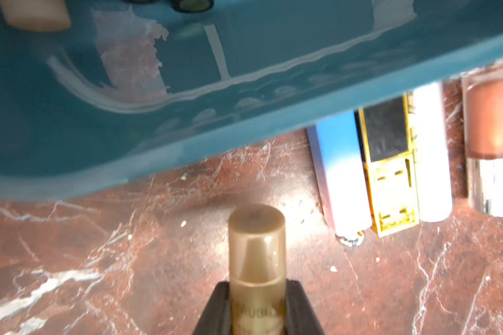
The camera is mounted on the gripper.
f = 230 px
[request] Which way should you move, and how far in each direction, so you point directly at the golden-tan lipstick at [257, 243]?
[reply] 0cm left / 3cm up
